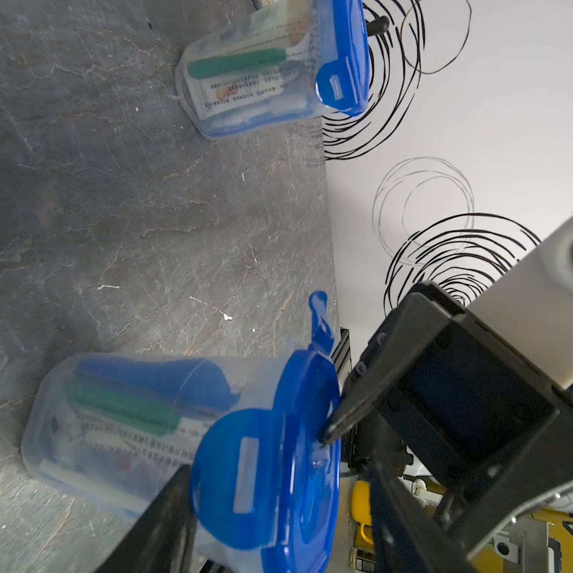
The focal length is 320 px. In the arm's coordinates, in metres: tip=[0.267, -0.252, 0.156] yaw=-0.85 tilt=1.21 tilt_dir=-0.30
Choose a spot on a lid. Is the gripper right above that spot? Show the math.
Lid: at (264, 484)
Spot straight below the gripper: (153, 441)
Error right in the image ≈ -0.010 m (measured parallel to the ground, though from here the point appears right of the landing spot)
Error up in the image ≈ 0.001 m
Image right, in the arm's axes = (cos(yaw), sin(yaw)) = (cos(-0.85), sin(-0.85)) = (0.660, -0.751)
Image up, in the arm's axes = (-sin(yaw), cos(yaw)) = (0.751, 0.660)
Move = error right × image right + error up × image up = -0.010 × (0.660, -0.751) + 0.001 × (0.751, 0.660) = (-0.006, 0.008) m
New position = tip + move = (0.267, -0.252) + (-0.006, 0.008) = (0.261, -0.244) m
Distance to move = √((-0.006)² + 0.008²) = 0.010 m
Lined up (within 0.02 m)? 0.010 < 0.02, so yes
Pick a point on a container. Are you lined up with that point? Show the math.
Container: at (283, 66)
Spot straight below the gripper: (153, 441)
Error right in the image ≈ 0.116 m
Error up in the image ≈ 0.208 m
Image right, in the arm's axes = (cos(yaw), sin(yaw)) = (cos(-0.85), sin(-0.85)) = (0.660, -0.751)
Image up, in the arm's axes = (-sin(yaw), cos(yaw)) = (0.751, 0.660)
Move = error right × image right + error up × image up = 0.116 × (0.660, -0.751) + 0.208 × (0.751, 0.660) = (0.233, 0.050) m
New position = tip + move = (0.267, -0.252) + (0.233, 0.050) = (0.500, -0.202) m
Distance to move = √(0.233² + 0.050²) = 0.238 m
Lined up (within 0.02 m)? 0.238 ≥ 0.02, so no
